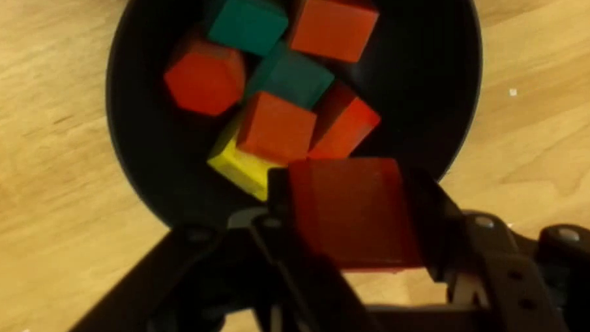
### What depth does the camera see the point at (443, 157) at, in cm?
24.7cm from the camera.

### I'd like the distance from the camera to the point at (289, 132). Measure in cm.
Roughly 23.3cm.

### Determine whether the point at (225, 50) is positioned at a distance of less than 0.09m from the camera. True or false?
False

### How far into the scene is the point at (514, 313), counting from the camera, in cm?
Depth: 8.7cm.

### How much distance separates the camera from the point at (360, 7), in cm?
Estimated at 21.9cm.

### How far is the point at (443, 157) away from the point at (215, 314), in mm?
I get 166mm.

